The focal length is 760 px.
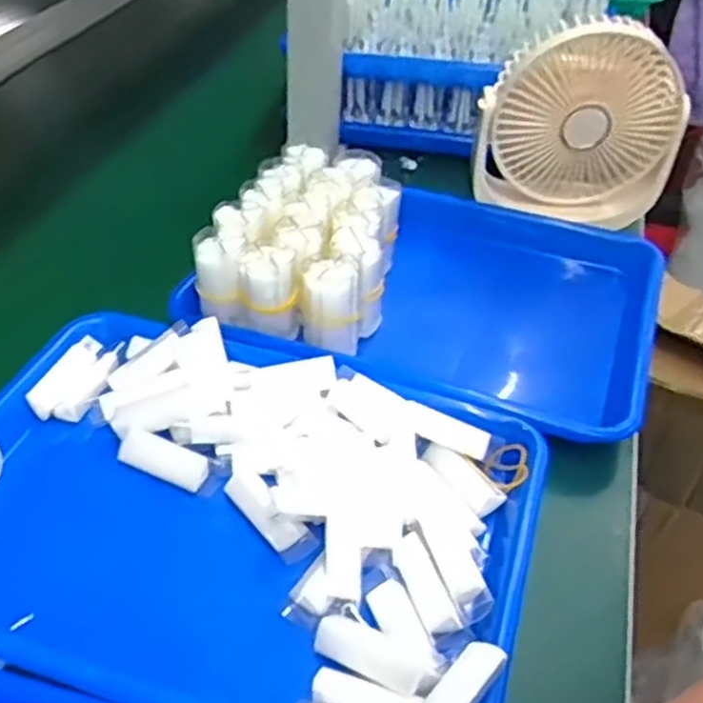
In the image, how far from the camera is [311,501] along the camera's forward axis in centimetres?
42.6

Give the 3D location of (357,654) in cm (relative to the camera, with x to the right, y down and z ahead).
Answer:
(0.3, 14.6, 35.6)

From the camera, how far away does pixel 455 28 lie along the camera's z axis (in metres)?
0.770

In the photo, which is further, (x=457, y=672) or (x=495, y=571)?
(x=495, y=571)

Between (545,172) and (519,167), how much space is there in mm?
23

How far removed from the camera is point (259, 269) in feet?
1.635

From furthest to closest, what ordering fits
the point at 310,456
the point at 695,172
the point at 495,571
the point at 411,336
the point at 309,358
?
the point at 695,172 → the point at 411,336 → the point at 309,358 → the point at 310,456 → the point at 495,571

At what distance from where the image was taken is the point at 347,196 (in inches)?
22.34

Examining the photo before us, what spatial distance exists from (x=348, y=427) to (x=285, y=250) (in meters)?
0.133

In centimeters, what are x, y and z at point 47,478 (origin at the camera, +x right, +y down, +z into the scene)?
(-18.3, 7.6, 44.6)

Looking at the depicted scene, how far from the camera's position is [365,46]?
0.748m

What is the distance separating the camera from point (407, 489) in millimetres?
428

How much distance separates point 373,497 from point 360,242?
0.186 metres

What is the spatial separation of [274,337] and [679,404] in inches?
13.75

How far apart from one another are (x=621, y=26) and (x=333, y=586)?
1.490ft

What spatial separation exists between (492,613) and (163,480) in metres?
0.203

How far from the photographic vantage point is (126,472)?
448mm

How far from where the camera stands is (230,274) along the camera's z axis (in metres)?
0.514

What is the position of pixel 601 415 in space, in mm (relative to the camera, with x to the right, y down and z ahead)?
(170, 44, 522)

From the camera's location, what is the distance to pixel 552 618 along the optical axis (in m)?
0.409

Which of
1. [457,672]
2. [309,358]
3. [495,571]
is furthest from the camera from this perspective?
[309,358]

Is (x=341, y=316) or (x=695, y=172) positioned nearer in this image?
(x=341, y=316)

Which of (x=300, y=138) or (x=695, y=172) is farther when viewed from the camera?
(x=695, y=172)
